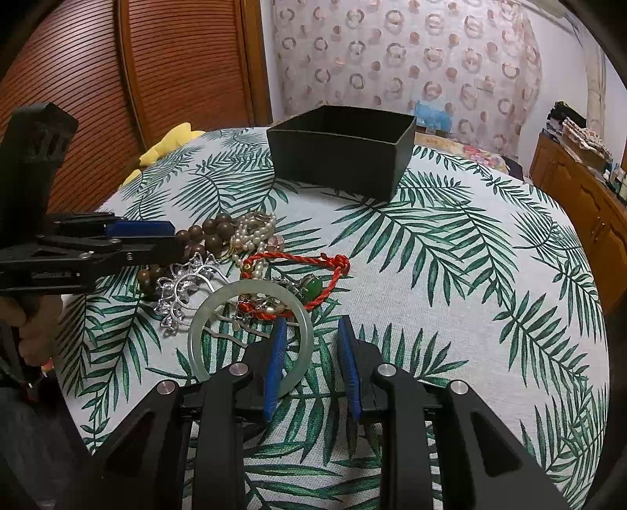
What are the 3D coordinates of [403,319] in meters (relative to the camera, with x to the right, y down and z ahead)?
(0.052, 0.031, 0.131)

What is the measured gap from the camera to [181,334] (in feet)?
0.44

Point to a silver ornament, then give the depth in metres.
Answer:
(180,290), 0.148 metres

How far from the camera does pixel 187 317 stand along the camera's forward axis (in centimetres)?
14.1

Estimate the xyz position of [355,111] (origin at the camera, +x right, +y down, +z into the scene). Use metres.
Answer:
(0.056, -0.197, 0.262)

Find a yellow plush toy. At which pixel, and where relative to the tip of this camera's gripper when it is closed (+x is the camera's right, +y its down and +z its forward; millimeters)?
[169, 145], offset (-450, -409, 464)

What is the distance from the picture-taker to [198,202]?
9.32 inches

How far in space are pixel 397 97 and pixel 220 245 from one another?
6.811 feet

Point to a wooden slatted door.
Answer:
(118, 98)

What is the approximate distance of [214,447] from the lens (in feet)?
0.14

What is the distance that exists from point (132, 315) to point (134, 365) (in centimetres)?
4.3

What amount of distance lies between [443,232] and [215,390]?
0.19 meters

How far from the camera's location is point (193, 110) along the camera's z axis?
0.87 m

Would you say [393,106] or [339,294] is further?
[393,106]

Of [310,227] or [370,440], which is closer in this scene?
[370,440]

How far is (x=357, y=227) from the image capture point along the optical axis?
0.609 feet

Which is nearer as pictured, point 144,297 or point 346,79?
point 144,297

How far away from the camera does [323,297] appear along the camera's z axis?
0.14 meters

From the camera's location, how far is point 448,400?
2.39 inches

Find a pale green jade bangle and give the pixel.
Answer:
[251, 334]

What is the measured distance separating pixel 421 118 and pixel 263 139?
1795 millimetres

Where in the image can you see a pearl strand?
[255, 232]

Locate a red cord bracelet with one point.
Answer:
[302, 279]
